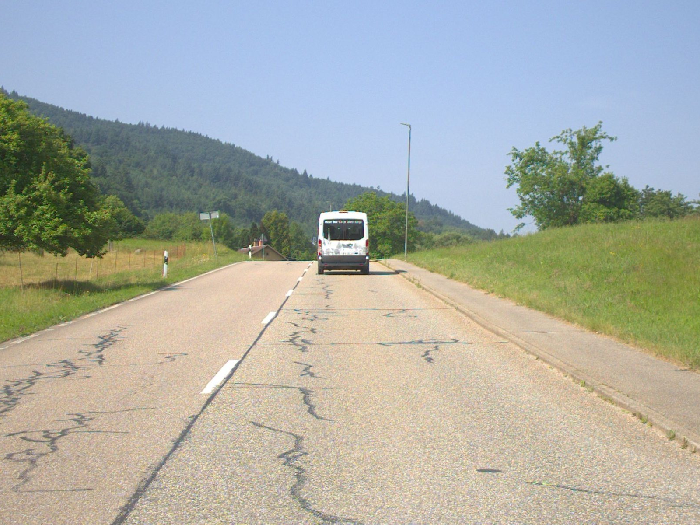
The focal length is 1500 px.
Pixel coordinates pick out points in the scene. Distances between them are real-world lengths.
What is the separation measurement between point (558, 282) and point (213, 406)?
2107 cm

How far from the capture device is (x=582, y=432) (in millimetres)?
12105

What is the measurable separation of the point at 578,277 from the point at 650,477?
2371cm

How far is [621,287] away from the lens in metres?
28.7

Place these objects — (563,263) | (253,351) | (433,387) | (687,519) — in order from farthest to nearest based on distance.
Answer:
1. (563,263)
2. (253,351)
3. (433,387)
4. (687,519)

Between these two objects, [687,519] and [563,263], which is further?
[563,263]

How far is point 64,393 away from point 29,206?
2573 cm

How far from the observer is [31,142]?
41260 millimetres

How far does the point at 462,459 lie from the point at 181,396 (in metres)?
4.89

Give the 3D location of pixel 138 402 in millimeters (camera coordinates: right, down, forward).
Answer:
(-2030, 1334, 14440)

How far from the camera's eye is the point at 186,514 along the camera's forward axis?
8.49 m

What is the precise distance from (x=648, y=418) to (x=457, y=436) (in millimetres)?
1867

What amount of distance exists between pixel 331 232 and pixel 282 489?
157ft

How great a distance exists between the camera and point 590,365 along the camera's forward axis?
1758cm

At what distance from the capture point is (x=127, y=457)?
1068 centimetres

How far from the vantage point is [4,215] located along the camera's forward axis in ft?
140

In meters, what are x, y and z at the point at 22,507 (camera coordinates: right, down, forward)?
(-1.92, 1.43, 8.83)

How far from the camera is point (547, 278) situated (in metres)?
36.3

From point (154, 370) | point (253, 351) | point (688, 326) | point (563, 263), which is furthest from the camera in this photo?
point (563, 263)

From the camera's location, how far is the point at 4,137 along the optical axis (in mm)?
41631

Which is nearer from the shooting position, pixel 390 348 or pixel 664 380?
pixel 664 380

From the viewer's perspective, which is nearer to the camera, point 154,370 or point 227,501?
point 227,501

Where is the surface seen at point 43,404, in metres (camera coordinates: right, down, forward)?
(-2.96, 1.36, 14.47)
